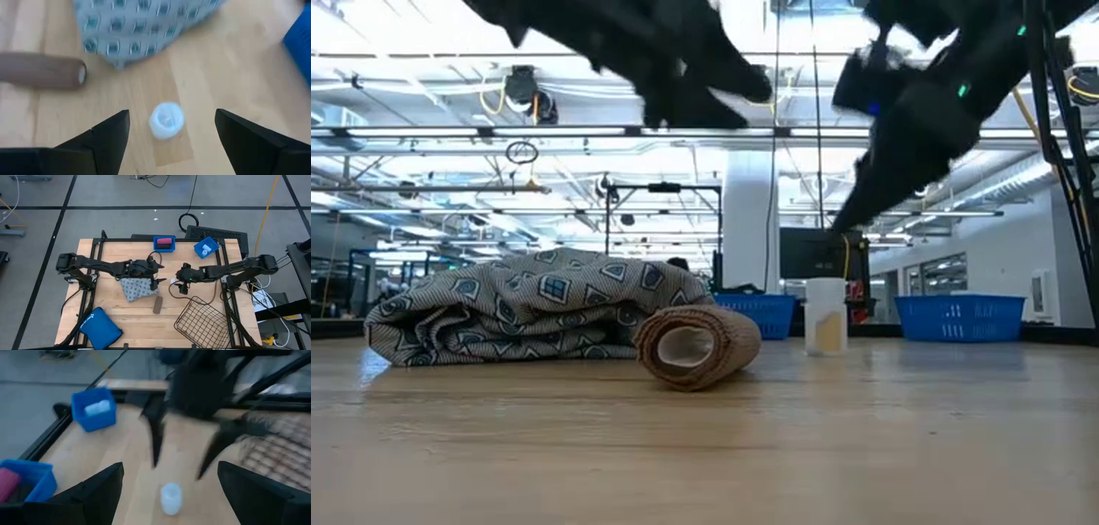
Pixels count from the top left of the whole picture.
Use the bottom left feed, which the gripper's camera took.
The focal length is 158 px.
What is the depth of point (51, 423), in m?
1.928
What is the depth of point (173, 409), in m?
0.197
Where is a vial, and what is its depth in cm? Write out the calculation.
Location: (170, 498)
Endpoints: (161, 498), (182, 498)
Apparent size = 182 - 161 = 21 px
True size ≈ 3.4 cm
Distance = focal length · true size / apparent size = 158 · 3.4 / 21 = 25.6 cm
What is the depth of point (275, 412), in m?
0.467
